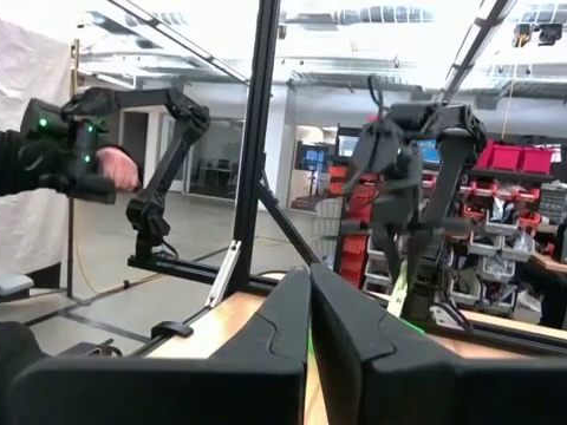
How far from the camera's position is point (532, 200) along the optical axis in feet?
6.459

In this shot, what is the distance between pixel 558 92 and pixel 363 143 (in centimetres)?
435.6

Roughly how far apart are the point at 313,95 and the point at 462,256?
3.052 meters

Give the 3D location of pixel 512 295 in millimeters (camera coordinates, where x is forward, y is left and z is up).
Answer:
(1984, -1159, -423)

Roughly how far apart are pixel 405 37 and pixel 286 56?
1362 mm

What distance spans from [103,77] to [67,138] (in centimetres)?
446.4

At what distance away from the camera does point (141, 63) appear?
4.366 meters

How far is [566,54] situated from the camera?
353.6cm

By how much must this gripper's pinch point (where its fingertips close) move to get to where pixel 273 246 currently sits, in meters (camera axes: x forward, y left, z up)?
(3.286, 0.097, -0.279)

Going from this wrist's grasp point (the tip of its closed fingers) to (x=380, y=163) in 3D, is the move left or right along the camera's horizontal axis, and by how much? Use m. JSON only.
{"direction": "right", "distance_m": 0.123}

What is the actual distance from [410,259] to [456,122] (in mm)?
280

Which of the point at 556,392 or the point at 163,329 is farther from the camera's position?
the point at 163,329

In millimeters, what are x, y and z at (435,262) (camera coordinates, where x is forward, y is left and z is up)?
(690, -269, -89)

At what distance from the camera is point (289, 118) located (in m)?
4.660

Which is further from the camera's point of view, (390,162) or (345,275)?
(345,275)

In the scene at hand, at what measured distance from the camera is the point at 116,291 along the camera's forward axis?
2.663m

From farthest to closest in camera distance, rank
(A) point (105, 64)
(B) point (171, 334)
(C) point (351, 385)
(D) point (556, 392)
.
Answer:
(A) point (105, 64) > (B) point (171, 334) > (C) point (351, 385) > (D) point (556, 392)

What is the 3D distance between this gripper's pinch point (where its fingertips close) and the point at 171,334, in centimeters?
52.6

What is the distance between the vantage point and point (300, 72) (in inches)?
176.22

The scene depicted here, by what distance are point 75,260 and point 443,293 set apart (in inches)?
99.36

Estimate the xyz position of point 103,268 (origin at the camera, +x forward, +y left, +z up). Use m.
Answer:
(3.031, 1.457, -0.454)

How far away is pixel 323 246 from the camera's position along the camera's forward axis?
9.144 feet

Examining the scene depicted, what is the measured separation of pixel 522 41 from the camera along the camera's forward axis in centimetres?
355.8

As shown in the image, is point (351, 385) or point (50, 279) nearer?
point (351, 385)

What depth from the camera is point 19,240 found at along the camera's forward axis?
207.5cm

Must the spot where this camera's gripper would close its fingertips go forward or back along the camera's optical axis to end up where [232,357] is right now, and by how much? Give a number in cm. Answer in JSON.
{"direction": "back", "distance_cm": 5.3}

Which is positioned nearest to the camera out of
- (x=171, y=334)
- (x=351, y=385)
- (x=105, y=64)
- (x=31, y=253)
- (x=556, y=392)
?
(x=556, y=392)
